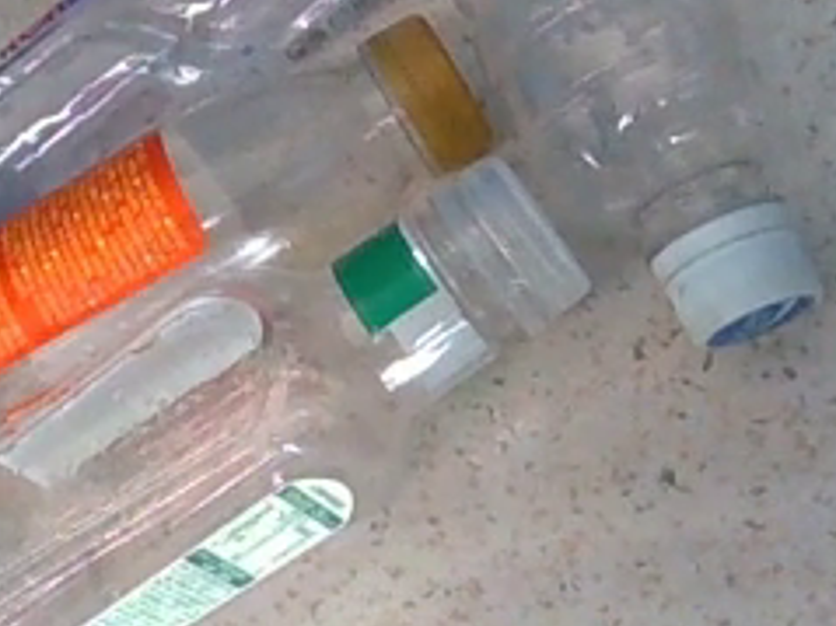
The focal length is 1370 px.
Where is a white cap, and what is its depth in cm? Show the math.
Location: (739, 274)
Edges: (676, 307), (801, 245)
Apparent size = √((801 − 676)² + (307 − 245)²) = 140 px
Physical size ≈ 2.9 cm
Depth = focal length × physical size / apparent size = 1370 × 2.9 / 140 = 28.4 cm
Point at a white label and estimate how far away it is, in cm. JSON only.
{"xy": [306, 512], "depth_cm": 31.4}
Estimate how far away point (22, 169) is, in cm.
40.0
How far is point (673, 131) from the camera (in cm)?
29.5
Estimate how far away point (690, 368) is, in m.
0.313
